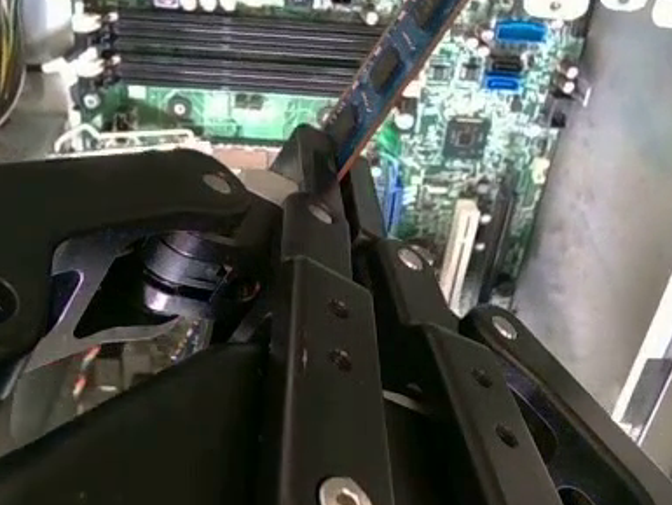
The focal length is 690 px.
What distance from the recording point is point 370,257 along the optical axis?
0.420 ft

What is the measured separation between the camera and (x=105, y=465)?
6.4cm

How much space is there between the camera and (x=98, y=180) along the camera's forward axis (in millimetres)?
94

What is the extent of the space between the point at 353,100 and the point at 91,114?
0.224 metres

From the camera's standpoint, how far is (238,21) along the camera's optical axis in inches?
12.21

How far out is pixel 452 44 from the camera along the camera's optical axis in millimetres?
329

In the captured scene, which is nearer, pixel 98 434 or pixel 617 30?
pixel 98 434

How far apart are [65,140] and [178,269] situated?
0.247 meters

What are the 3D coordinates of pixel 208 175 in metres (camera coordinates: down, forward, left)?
(-0.013, 0.112, 0.021)

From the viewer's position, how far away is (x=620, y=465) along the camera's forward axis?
9.7 centimetres

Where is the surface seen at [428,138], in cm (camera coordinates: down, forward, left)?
(-5.9, 35.7, -4.7)

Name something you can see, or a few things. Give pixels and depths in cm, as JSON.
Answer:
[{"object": "ram", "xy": [411, 41], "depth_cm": 14.3}]

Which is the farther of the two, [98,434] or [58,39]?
[58,39]

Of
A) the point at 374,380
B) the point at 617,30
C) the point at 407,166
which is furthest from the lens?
the point at 407,166

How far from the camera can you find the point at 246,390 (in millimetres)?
81

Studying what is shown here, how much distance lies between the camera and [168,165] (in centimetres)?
10.7

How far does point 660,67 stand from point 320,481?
10.41 inches

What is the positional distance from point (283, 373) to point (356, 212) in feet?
0.212
